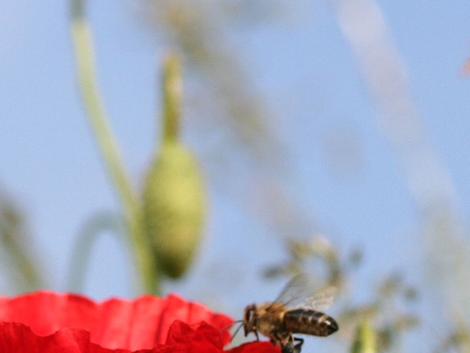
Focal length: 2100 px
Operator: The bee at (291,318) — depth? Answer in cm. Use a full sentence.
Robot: The camera sees the bee at (291,318) at a depth of 30.2 cm.
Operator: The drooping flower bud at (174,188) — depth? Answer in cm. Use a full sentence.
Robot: The camera sees the drooping flower bud at (174,188) at a depth of 37.0 cm.
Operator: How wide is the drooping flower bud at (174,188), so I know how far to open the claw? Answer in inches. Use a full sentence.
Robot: In reality, the drooping flower bud at (174,188) is 0.4 in wide.
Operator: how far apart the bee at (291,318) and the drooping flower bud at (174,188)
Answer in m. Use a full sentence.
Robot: Measured point to point, the bee at (291,318) and the drooping flower bud at (174,188) are 0.075 m apart.
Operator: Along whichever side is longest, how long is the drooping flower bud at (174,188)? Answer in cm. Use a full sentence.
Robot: Tip to tip, the drooping flower bud at (174,188) measures about 3.9 cm.
